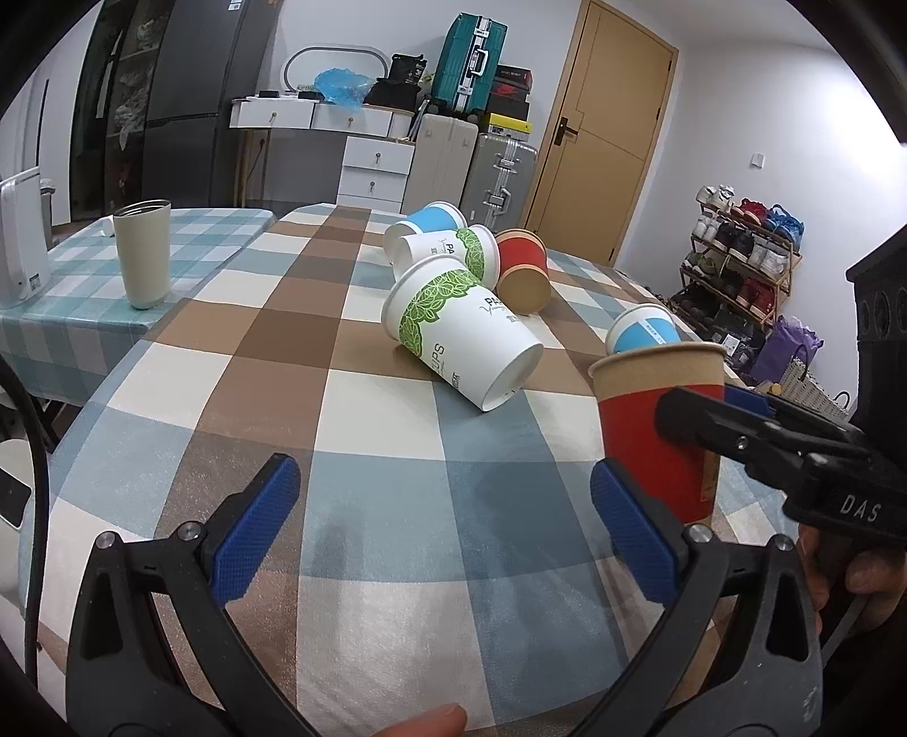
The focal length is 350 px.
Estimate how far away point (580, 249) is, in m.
2.57
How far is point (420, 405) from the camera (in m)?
0.20
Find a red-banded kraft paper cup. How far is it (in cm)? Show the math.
Location: (524, 285)
Edges: (500, 272), (548, 272)
Size in pixels = 548 - 500 = 48 px
Real size ≈ 4.7 cm
Distance from the camera = focal length · real size / size in pixels = 350 · 4.7 / 48 = 34.3 cm
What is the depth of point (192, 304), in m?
0.22
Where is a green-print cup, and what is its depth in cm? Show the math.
Location: (439, 310)
Edges: (431, 368), (492, 293)
Size in pixels = √((492 - 431)² + (368 - 293)²) = 97 px
Real size ≈ 5.8 cm
Distance from the camera = focal length · real size / size in pixels = 350 · 5.8 / 97 = 20.9 cm
